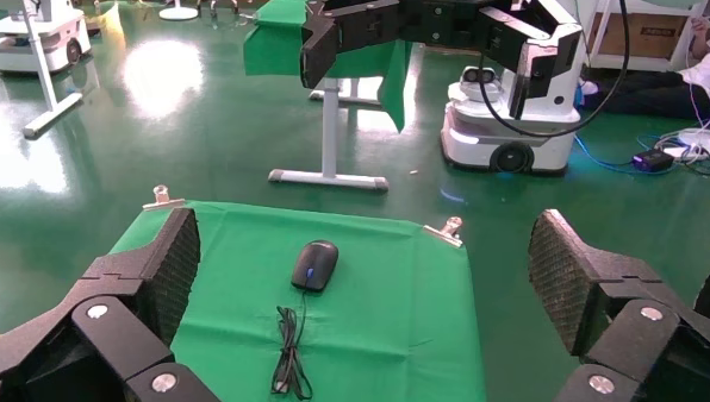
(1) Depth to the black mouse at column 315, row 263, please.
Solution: 0.794 metres
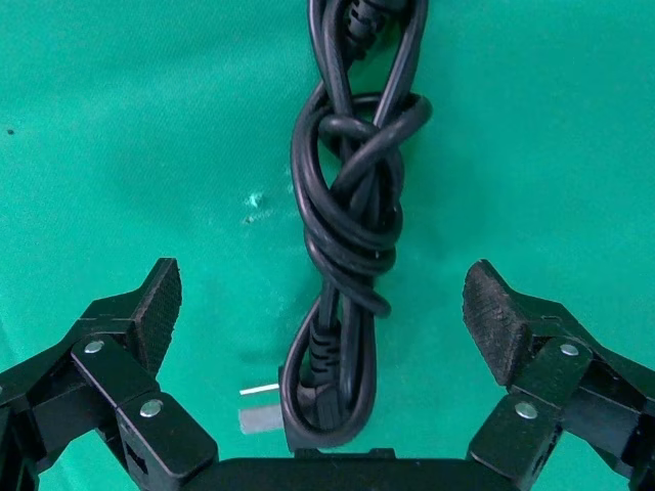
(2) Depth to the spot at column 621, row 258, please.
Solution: 0.184 metres
